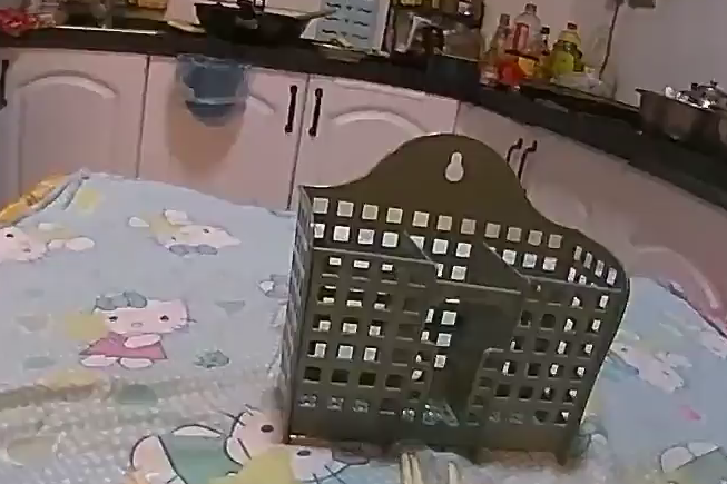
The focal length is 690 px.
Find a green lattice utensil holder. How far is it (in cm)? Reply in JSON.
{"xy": [442, 318], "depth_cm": 34.8}
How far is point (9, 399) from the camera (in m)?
0.34
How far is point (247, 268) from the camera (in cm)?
58.3
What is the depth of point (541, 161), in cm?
127.4
